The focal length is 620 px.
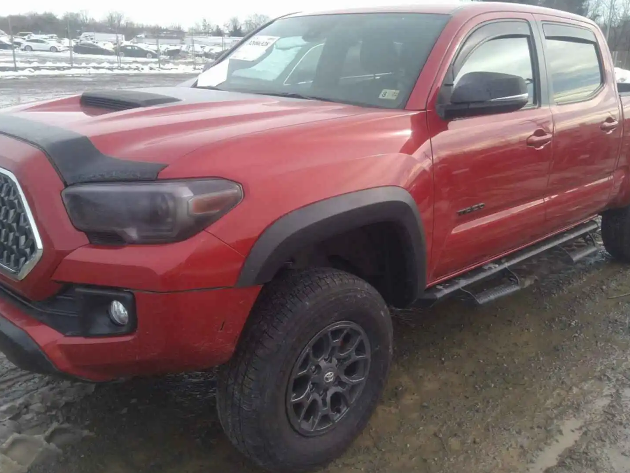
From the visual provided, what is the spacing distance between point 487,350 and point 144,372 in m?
2.20

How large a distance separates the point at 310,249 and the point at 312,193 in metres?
0.38

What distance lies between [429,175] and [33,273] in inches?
65.5

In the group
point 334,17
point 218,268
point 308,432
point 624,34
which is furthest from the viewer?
point 624,34

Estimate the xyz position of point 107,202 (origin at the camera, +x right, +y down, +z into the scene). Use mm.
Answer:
(-674, -109, 2022)

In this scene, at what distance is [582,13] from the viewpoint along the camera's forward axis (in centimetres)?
4586

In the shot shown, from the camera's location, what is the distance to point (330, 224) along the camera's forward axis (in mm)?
2365

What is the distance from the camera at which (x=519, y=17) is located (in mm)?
3602

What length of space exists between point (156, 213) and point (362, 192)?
2.77 feet

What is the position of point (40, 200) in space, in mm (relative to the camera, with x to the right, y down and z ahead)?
(-922, -121, 2086)

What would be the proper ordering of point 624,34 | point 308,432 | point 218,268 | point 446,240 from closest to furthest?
point 218,268, point 308,432, point 446,240, point 624,34

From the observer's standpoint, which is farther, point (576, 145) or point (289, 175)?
point (576, 145)

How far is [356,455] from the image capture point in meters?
2.72

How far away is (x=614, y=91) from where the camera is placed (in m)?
4.29

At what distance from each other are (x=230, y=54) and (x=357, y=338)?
227cm

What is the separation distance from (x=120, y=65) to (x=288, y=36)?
26.9 m

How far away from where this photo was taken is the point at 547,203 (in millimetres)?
3671

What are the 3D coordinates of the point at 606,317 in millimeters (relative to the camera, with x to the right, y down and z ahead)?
(1953, 541, 4116)

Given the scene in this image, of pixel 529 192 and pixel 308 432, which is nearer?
pixel 308 432

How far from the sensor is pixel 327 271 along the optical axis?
2527mm

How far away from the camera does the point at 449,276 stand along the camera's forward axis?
3205 millimetres

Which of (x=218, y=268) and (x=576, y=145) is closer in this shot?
(x=218, y=268)

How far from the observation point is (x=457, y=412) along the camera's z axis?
3.02m
